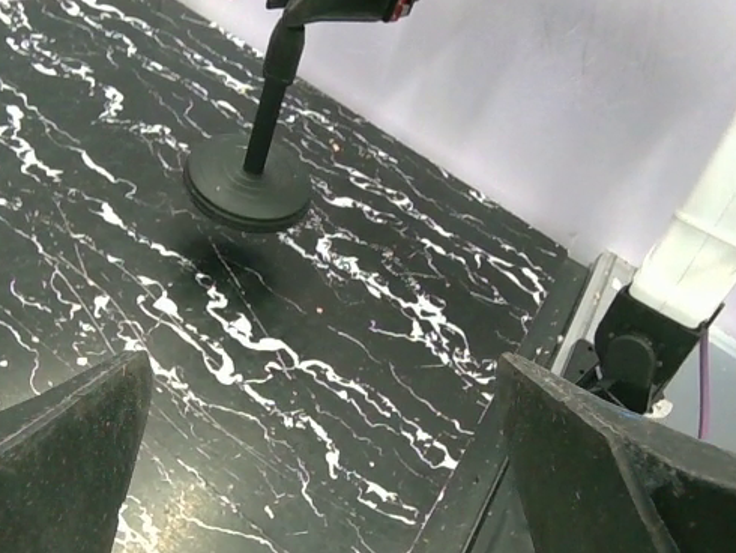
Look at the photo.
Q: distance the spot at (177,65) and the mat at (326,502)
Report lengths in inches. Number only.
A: 22
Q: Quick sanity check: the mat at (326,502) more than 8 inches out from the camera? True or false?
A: true
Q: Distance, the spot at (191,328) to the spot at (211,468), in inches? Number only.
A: 5
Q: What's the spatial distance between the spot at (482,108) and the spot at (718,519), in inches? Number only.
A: 28
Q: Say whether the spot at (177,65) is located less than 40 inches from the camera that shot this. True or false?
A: true
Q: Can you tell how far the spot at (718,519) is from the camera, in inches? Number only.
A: 3
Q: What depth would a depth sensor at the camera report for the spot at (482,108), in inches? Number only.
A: 28
